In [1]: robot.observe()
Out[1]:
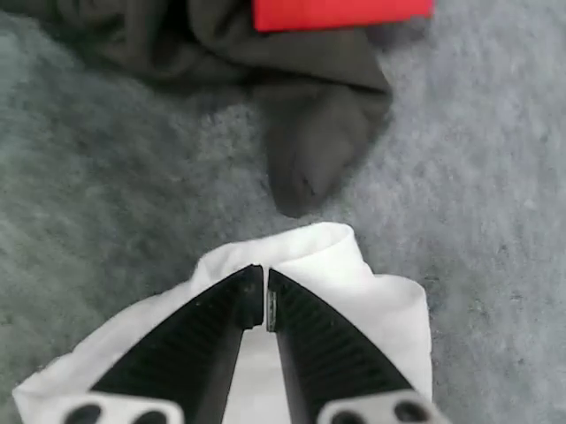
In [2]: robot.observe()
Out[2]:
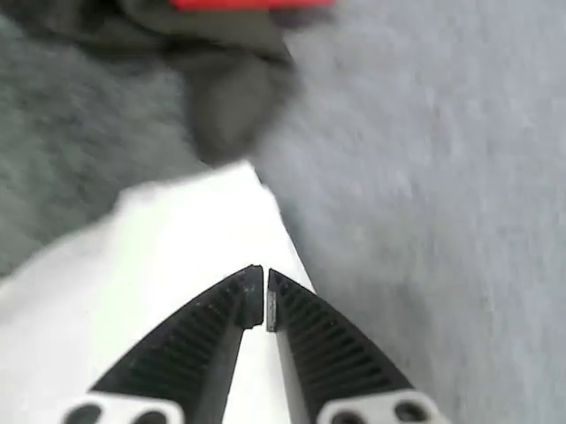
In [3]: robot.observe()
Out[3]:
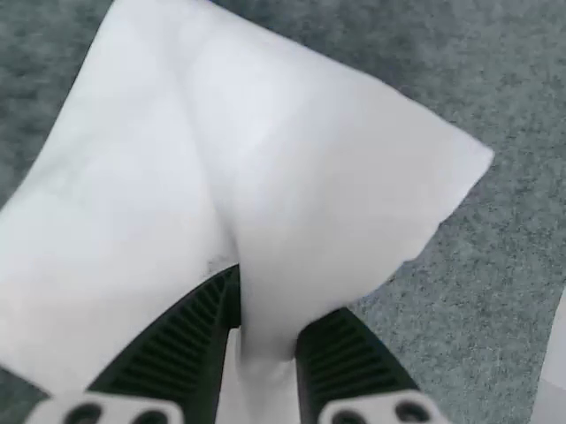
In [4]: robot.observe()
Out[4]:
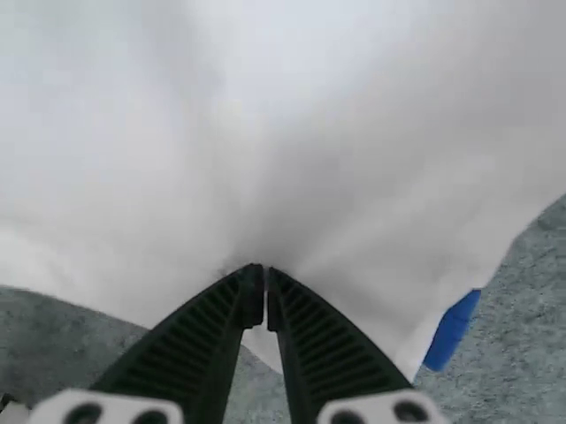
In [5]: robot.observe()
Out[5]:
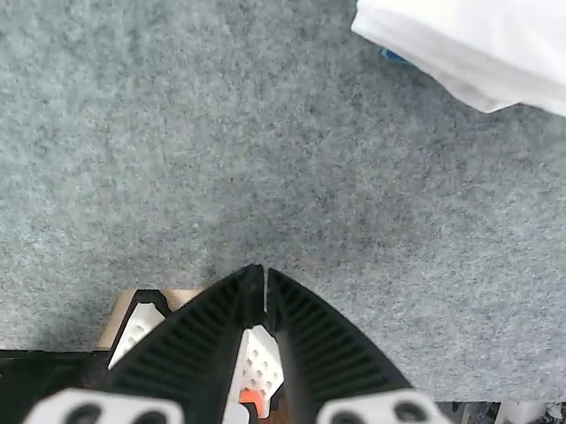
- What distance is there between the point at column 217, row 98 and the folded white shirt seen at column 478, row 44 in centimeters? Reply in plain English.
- The straight-line distance between the point at column 217, row 98 and the folded white shirt seen at column 478, row 44 is 11.2 centimetres.
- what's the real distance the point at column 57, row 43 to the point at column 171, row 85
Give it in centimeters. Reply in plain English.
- A string stretched from the point at column 57, row 43 to the point at column 171, row 85 would measure 5.1 centimetres.
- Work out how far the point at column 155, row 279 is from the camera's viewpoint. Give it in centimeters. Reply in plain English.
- Seen from the camera, the point at column 155, row 279 lies at a depth of 23.2 centimetres.
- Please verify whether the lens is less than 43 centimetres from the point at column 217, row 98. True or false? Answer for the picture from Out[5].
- True
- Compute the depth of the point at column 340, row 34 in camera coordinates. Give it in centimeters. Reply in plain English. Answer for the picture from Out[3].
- The camera is separated from the point at column 340, row 34 by 24.6 centimetres.
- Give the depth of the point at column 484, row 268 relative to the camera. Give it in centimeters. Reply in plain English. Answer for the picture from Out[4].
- The depth of the point at column 484, row 268 is 16.9 centimetres.
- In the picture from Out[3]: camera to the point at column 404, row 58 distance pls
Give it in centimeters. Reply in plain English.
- The distance from the camera to the point at column 404, row 58 comes out to 26.4 centimetres.
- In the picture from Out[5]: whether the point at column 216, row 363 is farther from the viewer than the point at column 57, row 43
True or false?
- False
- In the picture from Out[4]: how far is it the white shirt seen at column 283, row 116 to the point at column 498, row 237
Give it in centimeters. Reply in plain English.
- The real-world distance between the white shirt seen at column 283, row 116 and the point at column 498, row 237 is approximately 9.9 centimetres.
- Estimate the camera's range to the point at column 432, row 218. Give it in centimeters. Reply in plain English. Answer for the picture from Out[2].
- The point at column 432, row 218 appears at a camera distance of 21.6 centimetres.
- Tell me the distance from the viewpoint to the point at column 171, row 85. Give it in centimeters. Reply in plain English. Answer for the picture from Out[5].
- The point at column 171, row 85 lies at roughly 18.2 centimetres from the camera.
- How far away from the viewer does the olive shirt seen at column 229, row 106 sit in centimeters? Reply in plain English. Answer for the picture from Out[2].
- In camera coordinates, the olive shirt seen at column 229, row 106 has a depth of 16.5 centimetres.
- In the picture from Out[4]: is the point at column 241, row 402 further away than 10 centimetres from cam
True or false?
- True
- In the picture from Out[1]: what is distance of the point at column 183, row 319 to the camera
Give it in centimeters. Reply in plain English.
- From where the picture was taken, the point at column 183, row 319 is about 10.2 centimetres away.
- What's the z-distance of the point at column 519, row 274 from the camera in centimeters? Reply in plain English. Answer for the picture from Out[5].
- The point at column 519, row 274 is at a depth of 22.2 centimetres.
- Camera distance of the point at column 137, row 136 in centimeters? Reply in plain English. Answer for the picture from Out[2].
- From where the picture was taken, the point at column 137, row 136 is about 17.8 centimetres away.
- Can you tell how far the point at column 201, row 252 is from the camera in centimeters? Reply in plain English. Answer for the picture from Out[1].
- The z-distance from the camera to the point at column 201, row 252 is 15.6 centimetres.
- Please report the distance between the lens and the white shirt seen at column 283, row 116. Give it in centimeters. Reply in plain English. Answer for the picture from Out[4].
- Seen from the camera, the white shirt seen at column 283, row 116 lies at a depth of 14.5 centimetres.
